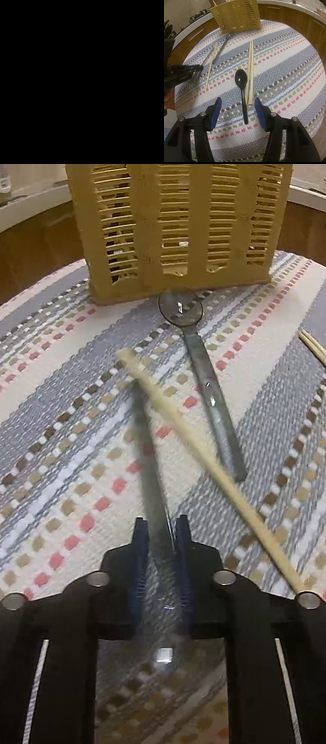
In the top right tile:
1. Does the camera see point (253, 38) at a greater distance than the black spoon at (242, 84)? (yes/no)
Yes
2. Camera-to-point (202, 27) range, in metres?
About 0.412 m
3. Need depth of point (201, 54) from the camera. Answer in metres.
About 0.278 m
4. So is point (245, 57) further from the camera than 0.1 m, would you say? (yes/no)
Yes
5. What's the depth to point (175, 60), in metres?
About 0.369 m
